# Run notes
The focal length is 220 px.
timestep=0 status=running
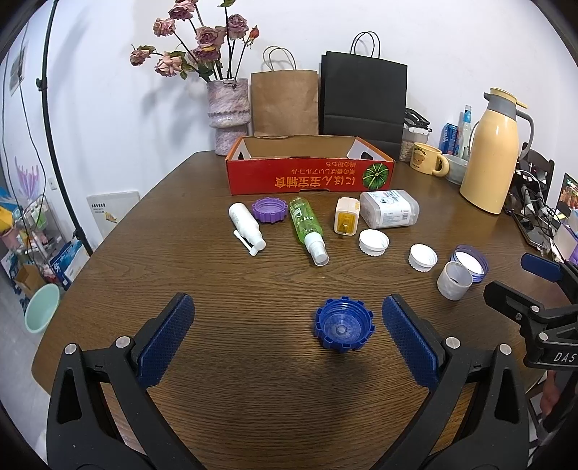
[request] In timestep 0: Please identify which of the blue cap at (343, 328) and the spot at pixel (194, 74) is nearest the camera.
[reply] the blue cap at (343, 328)
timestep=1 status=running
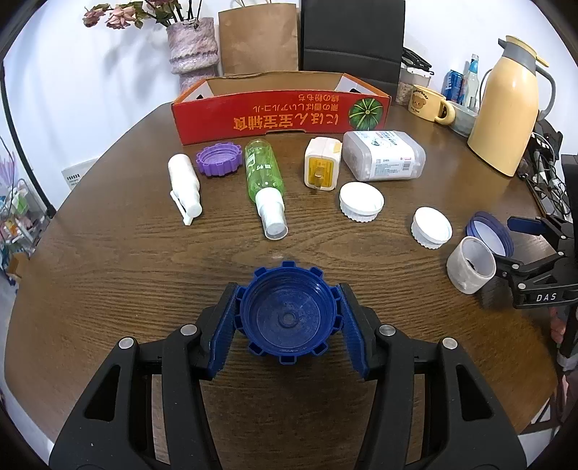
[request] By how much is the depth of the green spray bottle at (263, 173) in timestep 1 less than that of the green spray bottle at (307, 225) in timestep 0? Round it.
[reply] 0.09 m
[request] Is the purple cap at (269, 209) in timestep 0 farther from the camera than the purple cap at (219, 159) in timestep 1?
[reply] yes
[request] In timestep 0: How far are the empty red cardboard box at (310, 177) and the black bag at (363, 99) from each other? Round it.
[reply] 0.35 m
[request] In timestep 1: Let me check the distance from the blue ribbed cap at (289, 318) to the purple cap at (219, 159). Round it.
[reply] 0.19 m
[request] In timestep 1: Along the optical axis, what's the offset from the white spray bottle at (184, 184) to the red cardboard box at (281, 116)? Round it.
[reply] 0.10 m
